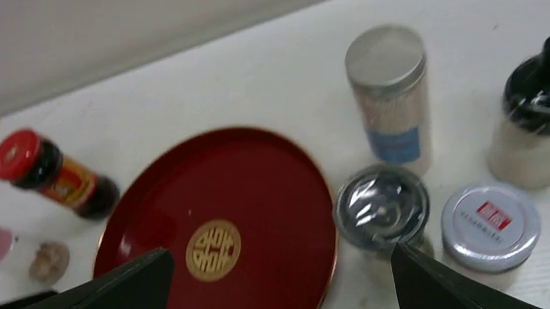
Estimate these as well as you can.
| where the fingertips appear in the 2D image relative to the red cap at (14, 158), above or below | below |
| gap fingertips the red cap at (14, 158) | 16.1 in |
